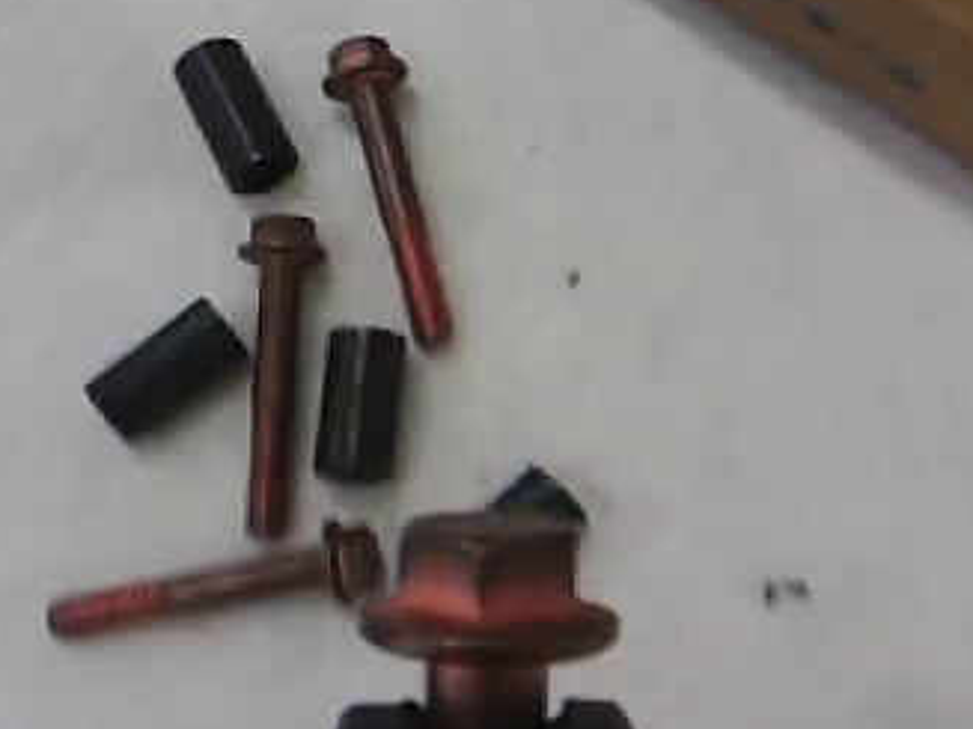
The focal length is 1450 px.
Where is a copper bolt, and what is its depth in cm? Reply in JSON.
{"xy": [364, 66], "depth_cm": 32.4}
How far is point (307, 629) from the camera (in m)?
0.316
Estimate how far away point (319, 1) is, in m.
0.345
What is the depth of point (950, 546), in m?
0.309
